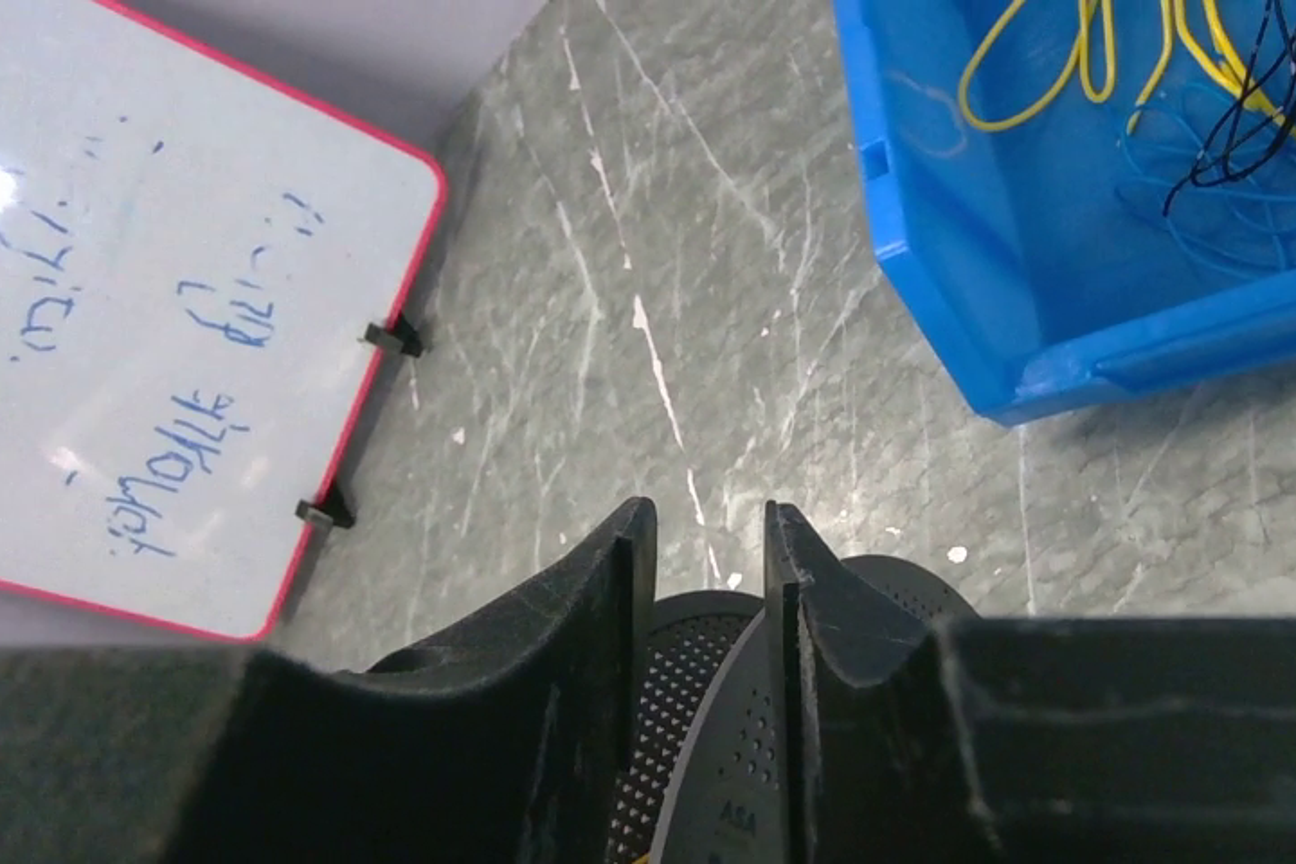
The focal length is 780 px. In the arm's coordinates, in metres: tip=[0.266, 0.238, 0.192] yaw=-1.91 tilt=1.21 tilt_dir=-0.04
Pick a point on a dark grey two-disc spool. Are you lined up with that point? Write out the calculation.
Dark grey two-disc spool: at (722, 809)
Where the gripper would land if lowered straight down: (1035, 569)
Offset right in the picture ~ -0.008 m
Offset up in the picture ~ -0.054 m
Picture right, in the arm's axes = (cos(yaw), sin(yaw)) = (cos(-1.91), sin(-1.91)) = (-0.333, -0.943)
Picture up, in the arm's axes = (-sin(yaw), cos(yaw)) = (0.943, -0.333)
Move = offset right * picture right + offset up * picture up = -0.008 * (-0.333, -0.943) + (-0.054) * (0.943, -0.333) = (-0.048, 0.026) m
Goal = tip + move = (0.266, 0.238) + (-0.048, 0.026) = (0.218, 0.264) m
Distance to move = sqrt((-0.048)**2 + 0.026**2) = 0.055 m
Lined up (within 0.02 m)? 0.055 >= 0.02, so no
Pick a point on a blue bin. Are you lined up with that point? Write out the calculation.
Blue bin: at (1071, 314)
Where the gripper would land if lowered straight down: (1035, 569)
Offset right in the picture ~ 0.023 m
Offset up in the picture ~ 0.093 m
Picture right, in the arm's axes = (cos(yaw), sin(yaw)) = (cos(-1.91), sin(-1.91)) = (-0.333, -0.943)
Picture up, in the arm's axes = (-sin(yaw), cos(yaw)) = (0.943, -0.333)
Move = offset right * picture right + offset up * picture up = 0.023 * (-0.333, -0.943) + 0.093 * (0.943, -0.333) = (0.080, -0.053) m
Goal = tip + move = (0.266, 0.238) + (0.080, -0.053) = (0.346, 0.185) m
Distance to move = sqrt(0.080**2 + (-0.053)**2) = 0.096 m
Lined up (within 0.02 m)? 0.096 >= 0.02, so no
